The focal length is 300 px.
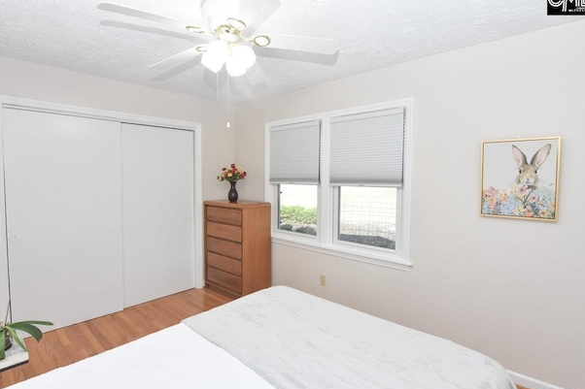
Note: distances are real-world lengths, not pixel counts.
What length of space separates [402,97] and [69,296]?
357 centimetres

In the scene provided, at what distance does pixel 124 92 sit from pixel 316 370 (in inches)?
124

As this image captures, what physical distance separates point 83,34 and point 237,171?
1997 mm

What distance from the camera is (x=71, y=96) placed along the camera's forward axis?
109 inches

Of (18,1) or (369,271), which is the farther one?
(369,271)

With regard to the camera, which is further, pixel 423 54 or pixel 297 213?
pixel 297 213

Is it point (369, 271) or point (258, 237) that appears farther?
point (258, 237)

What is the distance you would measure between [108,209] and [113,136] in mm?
751

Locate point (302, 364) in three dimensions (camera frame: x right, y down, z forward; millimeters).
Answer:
(48, 785, 1387)

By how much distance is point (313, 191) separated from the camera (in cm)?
329

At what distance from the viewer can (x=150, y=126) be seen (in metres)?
3.36

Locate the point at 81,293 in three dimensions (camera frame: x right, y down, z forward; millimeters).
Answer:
(-2070, 970, 2948)

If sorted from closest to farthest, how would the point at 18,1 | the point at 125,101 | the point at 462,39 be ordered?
the point at 18,1 → the point at 462,39 → the point at 125,101

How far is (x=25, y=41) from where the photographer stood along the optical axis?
2.14 m

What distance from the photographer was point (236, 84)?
10.4 feet

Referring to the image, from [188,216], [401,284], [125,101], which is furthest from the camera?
[188,216]

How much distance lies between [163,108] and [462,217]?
3.20 metres

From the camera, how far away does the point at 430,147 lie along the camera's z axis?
237 centimetres

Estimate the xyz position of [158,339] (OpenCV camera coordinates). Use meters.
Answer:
(-0.71, 0.77, 1.61)

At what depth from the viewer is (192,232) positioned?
381cm

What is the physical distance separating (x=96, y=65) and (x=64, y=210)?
4.49ft

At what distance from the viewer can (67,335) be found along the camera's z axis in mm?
2735

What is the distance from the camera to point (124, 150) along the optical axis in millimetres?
3189
